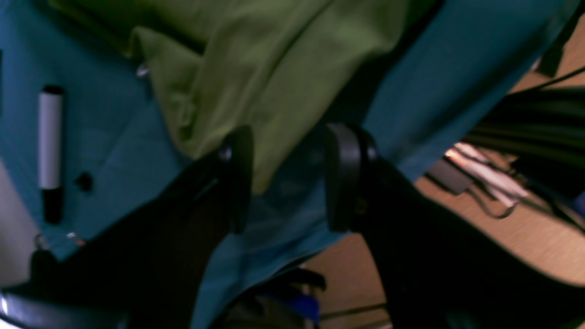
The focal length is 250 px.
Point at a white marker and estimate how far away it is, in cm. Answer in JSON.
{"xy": [51, 94], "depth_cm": 22.6}
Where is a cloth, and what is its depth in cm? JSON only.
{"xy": [252, 61], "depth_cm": 14.8}
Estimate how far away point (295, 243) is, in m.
0.202
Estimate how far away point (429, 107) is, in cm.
15.4
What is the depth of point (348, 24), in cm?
12.7
